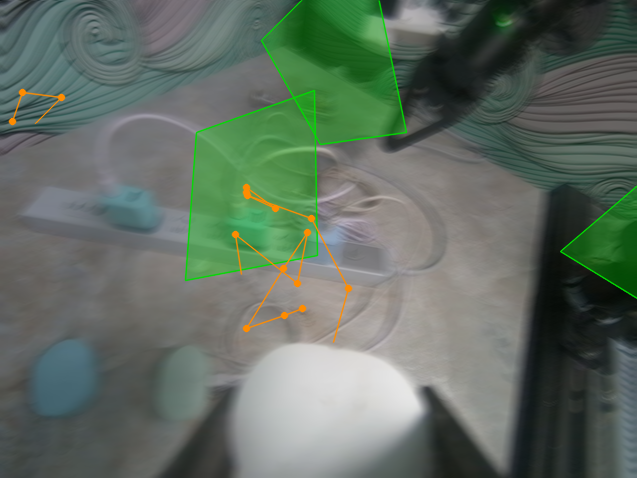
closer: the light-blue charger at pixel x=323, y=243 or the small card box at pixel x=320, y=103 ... The light-blue charger
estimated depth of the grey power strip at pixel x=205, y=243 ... 32 centimetres
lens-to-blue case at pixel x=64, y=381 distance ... 23 centimetres
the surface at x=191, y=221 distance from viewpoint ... 33 centimetres
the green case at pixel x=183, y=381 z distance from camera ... 24 centimetres
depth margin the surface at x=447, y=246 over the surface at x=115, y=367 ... 15 centimetres
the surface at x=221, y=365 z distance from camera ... 28 centimetres
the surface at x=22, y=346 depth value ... 26 centimetres
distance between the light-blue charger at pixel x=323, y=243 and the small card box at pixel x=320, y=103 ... 36 centimetres
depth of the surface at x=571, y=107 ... 51 centimetres
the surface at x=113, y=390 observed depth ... 25 centimetres
